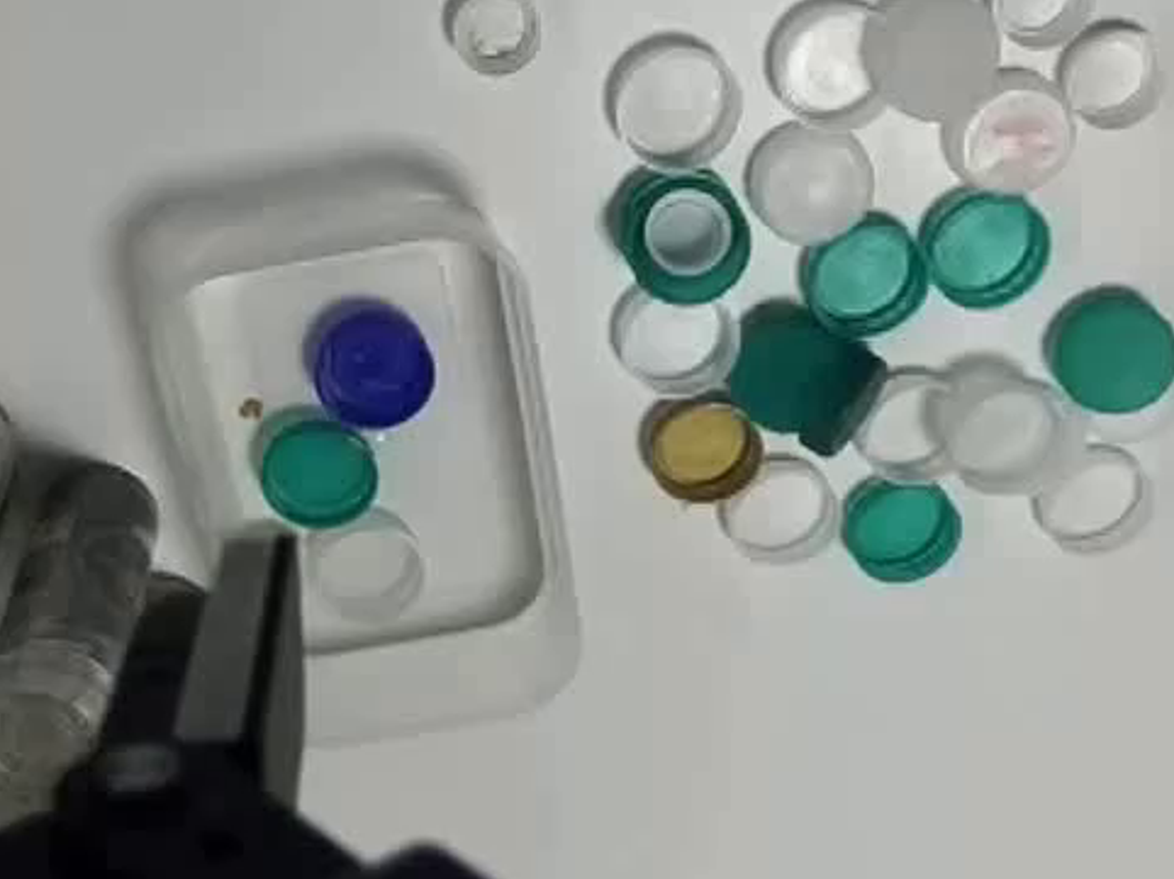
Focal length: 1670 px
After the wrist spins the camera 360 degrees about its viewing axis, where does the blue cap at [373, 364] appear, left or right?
left
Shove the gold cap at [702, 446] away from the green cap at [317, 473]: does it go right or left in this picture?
right
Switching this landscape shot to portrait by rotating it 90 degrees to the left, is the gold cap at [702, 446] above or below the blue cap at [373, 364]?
above
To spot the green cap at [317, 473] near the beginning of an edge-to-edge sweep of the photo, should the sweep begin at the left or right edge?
left
